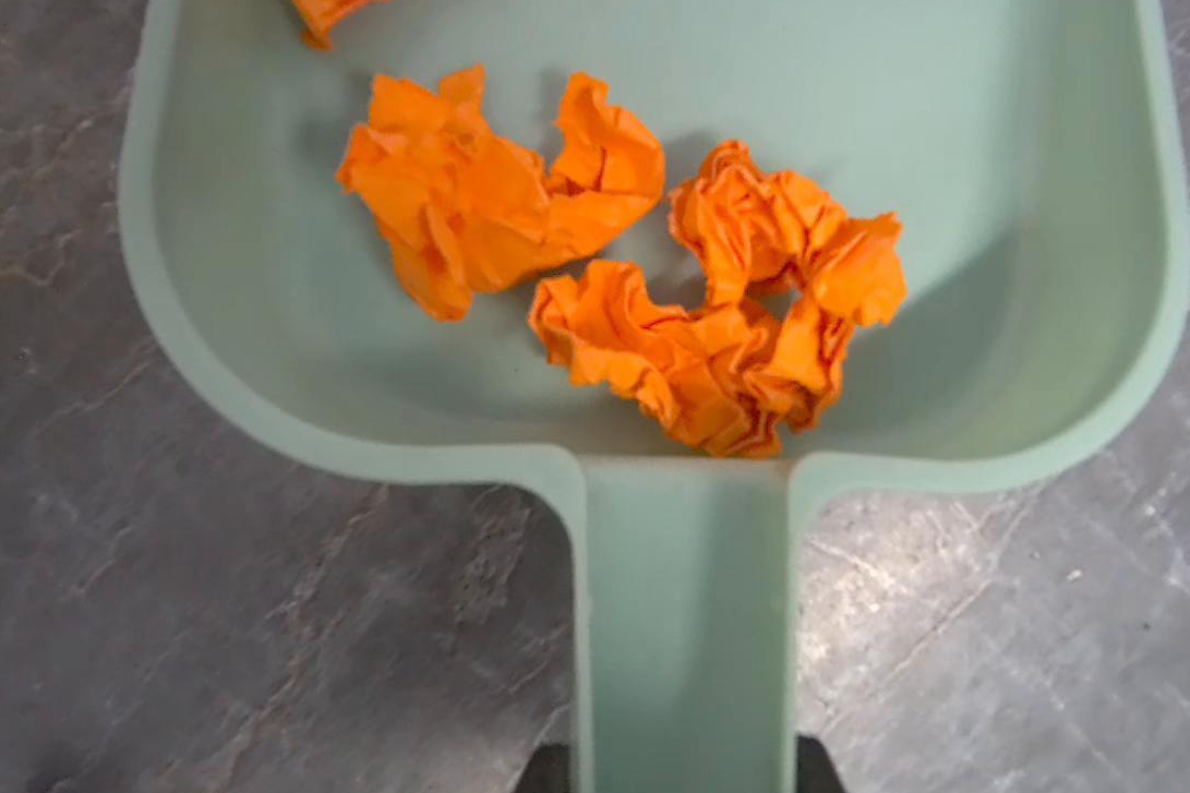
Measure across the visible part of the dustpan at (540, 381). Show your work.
True size ≈ 11.9 cm
Endpoints: (190, 381), (1156, 381)
Apparent size = 1156 - 190 = 966 px
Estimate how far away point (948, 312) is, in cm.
12.7
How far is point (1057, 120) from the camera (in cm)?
12.5
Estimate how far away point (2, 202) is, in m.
0.12
